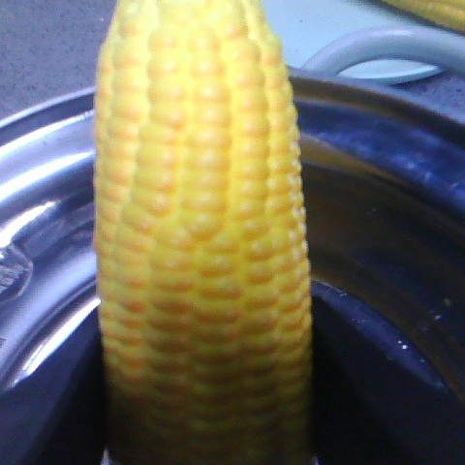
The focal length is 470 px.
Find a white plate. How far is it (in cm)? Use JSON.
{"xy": [306, 24], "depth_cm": 30.8}
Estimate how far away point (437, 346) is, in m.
0.145
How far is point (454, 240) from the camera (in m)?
0.127
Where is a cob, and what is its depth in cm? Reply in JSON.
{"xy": [204, 319], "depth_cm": 9.0}
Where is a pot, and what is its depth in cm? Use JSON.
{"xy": [416, 193], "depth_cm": 12.9}
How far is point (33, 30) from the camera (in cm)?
35.6
